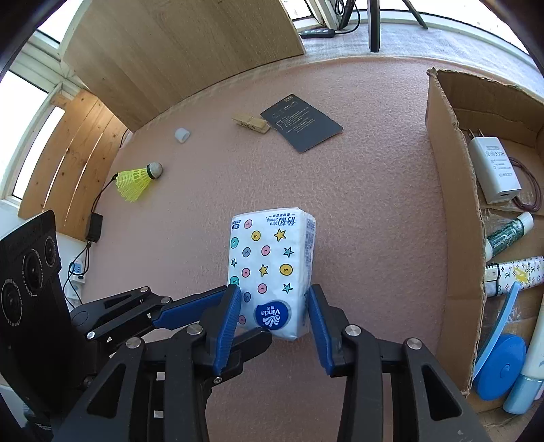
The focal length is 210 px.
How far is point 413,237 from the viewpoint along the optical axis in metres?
0.126

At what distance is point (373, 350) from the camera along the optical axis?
0.063 metres

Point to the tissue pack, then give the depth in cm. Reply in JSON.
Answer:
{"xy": [272, 269], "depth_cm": 11.5}

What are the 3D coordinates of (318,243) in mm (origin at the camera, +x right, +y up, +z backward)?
(35, -6, -158)

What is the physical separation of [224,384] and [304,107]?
0.976 ft

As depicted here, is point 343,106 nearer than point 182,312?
No

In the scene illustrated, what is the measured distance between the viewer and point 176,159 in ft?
0.946

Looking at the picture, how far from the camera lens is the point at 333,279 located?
5.73 inches

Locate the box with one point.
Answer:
(456, 238)

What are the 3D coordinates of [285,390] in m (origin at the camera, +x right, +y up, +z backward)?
(0.010, -0.124, -0.135)

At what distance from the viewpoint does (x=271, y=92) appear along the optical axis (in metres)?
0.237

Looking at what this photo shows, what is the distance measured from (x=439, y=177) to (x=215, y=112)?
0.314 metres

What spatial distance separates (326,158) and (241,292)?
5.22 inches

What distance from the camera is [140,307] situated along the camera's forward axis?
0.379 ft

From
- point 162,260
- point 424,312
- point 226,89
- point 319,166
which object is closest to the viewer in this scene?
point 424,312

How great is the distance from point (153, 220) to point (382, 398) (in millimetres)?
319

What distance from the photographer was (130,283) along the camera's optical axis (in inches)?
10.54

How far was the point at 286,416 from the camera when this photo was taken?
126mm

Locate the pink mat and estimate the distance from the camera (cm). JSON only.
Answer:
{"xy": [374, 238], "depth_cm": 13.9}

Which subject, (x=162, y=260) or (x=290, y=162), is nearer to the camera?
(x=290, y=162)
